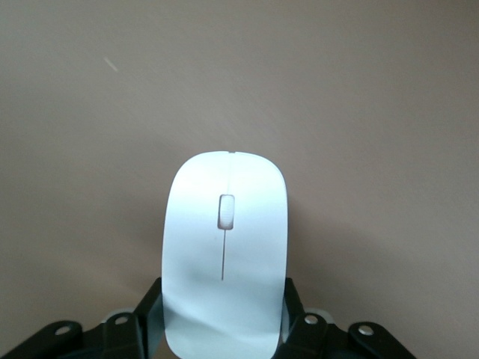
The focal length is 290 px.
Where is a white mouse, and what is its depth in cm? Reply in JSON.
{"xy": [225, 238], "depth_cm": 13.6}
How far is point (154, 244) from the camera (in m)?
0.217
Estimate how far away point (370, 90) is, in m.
0.208
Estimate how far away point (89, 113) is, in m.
0.216
